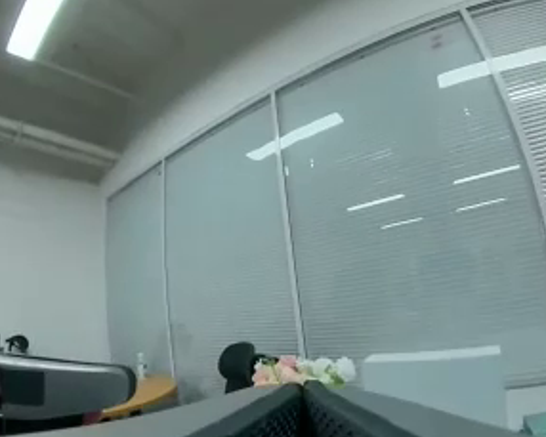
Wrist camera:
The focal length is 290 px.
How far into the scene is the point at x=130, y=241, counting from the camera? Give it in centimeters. 251.7 centimeters
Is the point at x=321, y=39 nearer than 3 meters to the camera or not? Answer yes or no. yes
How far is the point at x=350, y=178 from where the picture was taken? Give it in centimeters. 135.9 centimeters
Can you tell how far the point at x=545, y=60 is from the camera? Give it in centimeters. 87.3 centimeters
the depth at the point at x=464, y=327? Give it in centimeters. 94.2 centimeters
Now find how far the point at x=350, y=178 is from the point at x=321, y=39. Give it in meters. 0.949 meters
